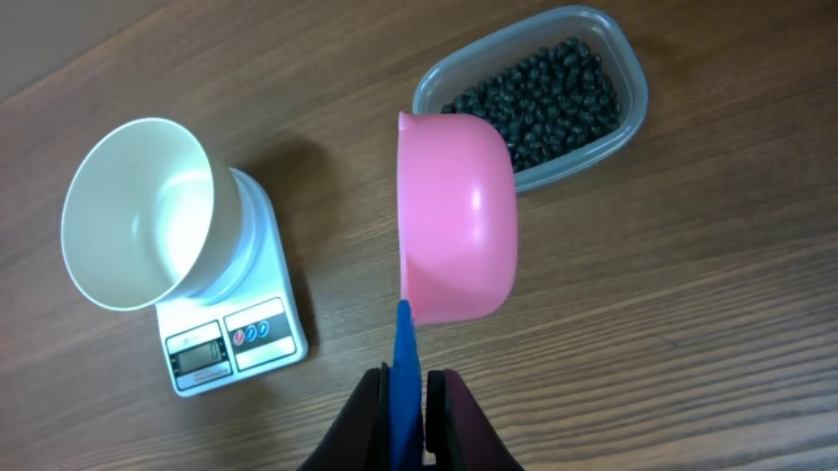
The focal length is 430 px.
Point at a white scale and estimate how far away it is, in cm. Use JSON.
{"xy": [231, 329], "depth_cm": 40.8}
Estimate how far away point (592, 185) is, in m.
0.355
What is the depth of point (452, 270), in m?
0.115
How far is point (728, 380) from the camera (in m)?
0.307
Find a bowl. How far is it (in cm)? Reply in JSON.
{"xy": [492, 52], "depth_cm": 33.0}
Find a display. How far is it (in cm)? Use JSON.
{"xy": [199, 357], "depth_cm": 41.5}
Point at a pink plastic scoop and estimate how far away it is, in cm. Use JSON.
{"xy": [458, 213], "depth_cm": 11.2}
